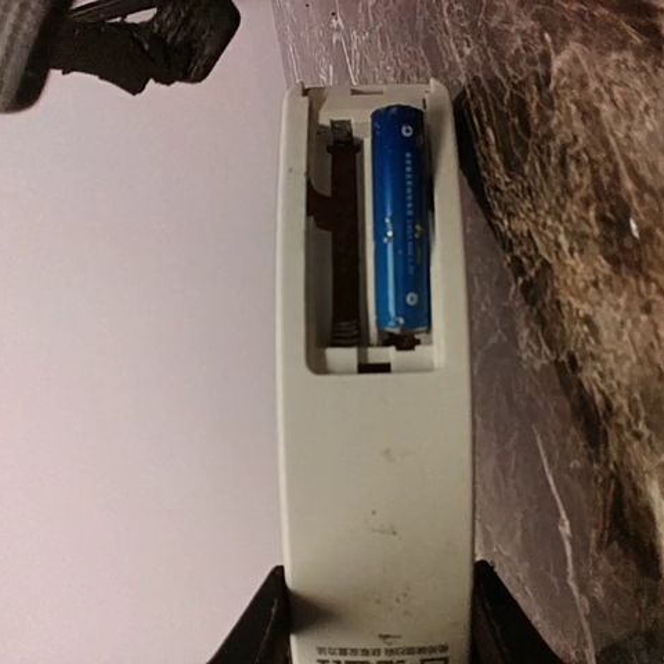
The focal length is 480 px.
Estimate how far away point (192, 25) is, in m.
0.064
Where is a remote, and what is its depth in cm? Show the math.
Position in the image: (375, 457)
Endpoints: (276, 376), (468, 371)
Size in the image = sqrt((468 - 276)^2 + (376 - 371)^2) = 192 px
Physical size: about 3.4 cm
Depth = focal length * physical size / size in the image = 480 * 3.4 / 192 = 8.5 cm
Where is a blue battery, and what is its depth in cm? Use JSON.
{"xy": [401, 223], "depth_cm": 8.3}
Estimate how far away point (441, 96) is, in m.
0.089
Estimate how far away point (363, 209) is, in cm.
9.1
